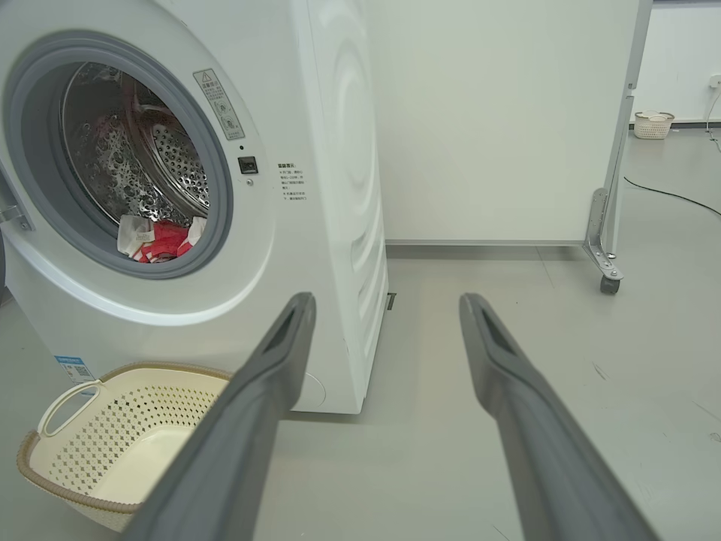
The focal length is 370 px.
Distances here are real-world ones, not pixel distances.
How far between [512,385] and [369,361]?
628 millimetres

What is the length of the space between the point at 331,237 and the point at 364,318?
0.733 feet

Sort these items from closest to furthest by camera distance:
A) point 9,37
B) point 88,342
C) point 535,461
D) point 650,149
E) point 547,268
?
point 535,461
point 9,37
point 88,342
point 547,268
point 650,149

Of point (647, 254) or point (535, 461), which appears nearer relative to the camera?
point (535, 461)

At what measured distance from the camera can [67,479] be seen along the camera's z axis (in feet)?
1.674

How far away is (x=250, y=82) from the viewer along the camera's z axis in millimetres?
369

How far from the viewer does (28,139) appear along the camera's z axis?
1.546 ft

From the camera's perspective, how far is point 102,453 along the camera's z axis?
1.869 ft

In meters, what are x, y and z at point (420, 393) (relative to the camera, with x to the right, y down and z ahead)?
(0.109, 0.222, 0.667)

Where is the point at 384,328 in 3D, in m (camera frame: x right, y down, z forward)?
(0.056, 0.131, 0.831)

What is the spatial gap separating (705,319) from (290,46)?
971 mm

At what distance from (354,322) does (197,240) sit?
9.83 inches

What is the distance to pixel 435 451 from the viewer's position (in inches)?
22.27

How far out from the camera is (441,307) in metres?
0.881

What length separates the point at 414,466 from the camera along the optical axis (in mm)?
547

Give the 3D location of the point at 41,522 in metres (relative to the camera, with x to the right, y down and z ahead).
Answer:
(-0.460, 0.364, 0.522)

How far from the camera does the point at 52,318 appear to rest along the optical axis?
60.0cm

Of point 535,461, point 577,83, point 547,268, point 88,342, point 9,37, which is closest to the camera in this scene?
point 535,461

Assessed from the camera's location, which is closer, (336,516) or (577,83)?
(336,516)

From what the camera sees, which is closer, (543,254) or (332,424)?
(332,424)

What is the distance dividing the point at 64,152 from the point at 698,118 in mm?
3121

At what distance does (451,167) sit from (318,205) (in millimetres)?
603

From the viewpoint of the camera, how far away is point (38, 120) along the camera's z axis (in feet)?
1.560
